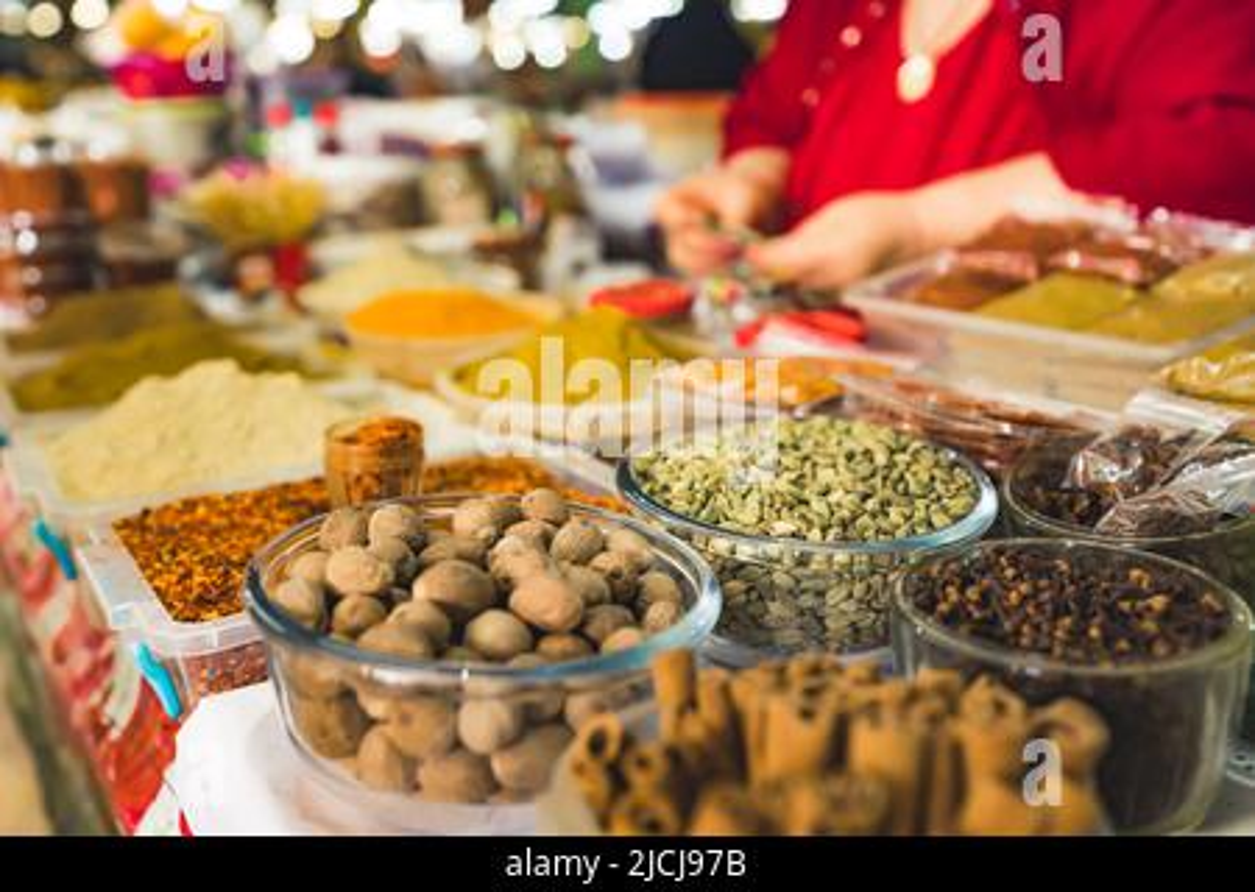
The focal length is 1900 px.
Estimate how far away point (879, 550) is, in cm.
80.9
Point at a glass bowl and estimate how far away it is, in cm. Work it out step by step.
Pixel: (447, 698)
Endpoints: (285, 720), (709, 631)
Size in pixels = √((709 - 285)² + (720 - 631)²) = 433 px
Real size ≈ 16.3 cm
Distance from the camera = focal length · real size / size in pixels = 1900 · 16.3 / 433 = 71.5 cm
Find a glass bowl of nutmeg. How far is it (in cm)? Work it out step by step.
Pixel: (464, 642)
Endpoints: (280, 692), (715, 586)
Size in pixels = √((715 - 280)² + (692 - 586)²) = 448 px
Real size ≈ 17.3 cm
Distance from the camera = focal length · real size / size in pixels = 1900 · 17.3 / 448 = 73.4 cm
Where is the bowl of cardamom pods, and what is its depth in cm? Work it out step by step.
Pixel: (807, 525)
Endpoints: (631, 508), (991, 525)
Size in pixels = √((991 - 631)² + (525 - 508)²) = 360 px
Real size ≈ 16.1 cm
Distance from the camera = focal length · real size / size in pixels = 1900 · 16.1 / 360 = 85.0 cm
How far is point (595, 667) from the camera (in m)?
0.708
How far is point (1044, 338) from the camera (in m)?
1.102
